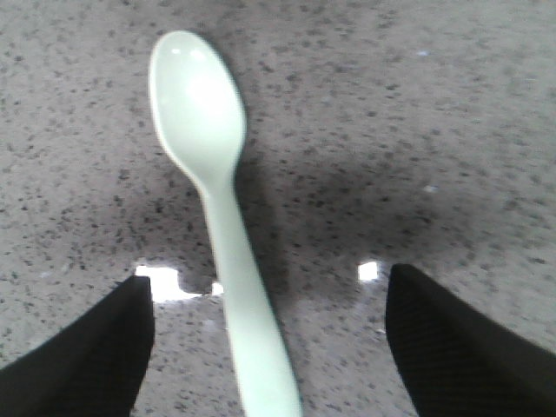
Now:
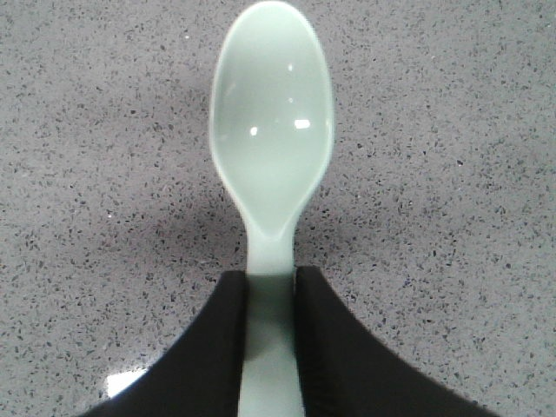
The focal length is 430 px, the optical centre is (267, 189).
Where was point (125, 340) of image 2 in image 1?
[92, 261]
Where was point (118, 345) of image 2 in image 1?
[83, 267]
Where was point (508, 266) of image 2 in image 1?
out of view
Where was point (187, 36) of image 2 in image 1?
out of view
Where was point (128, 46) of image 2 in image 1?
out of view
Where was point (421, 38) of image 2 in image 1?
out of view
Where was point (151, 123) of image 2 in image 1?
out of view
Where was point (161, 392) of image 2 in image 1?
on the gripper
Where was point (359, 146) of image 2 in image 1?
out of view
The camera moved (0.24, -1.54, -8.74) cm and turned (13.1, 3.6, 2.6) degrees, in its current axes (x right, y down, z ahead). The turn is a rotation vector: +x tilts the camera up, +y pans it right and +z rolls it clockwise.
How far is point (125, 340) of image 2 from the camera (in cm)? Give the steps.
Same point in image 1: (92, 261)
Lens distortion: small
Corrected for the turn = (92, 261) rotated by (-13.1, -3.6, -2.6) degrees = (52, 382)
Shift in x = 52 - 125 = -73 px
Pixels from centre = 52 - 267 = -215 px
Depth = (focal length * move right - pixels from centre * move ahead) / shift = (430 * 0.24 - (-215) * (-8.74)) / (-73) = (103.2 - 1879.1) / (-73) = -1775.9 / (-73) = 24.3 cm
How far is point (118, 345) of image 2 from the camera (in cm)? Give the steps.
Same point in image 1: (83, 267)
Lens distortion: small
Corrected for the turn = (83, 267) rotated by (-13.1, -3.6, -2.6) degrees = (41, 389)
Shift in x = 41 - 118 = -77 px
Pixels from centre = 41 - 267 = -226 px
Depth = (focal length * move right - pixels from centre * move ahead) / shift = (430 * 0.24 - (-226) * (-8.74)) / (-77) = (103.2 - 1975.24) / (-77) = -1872.04 / (-77) = 24.3 cm
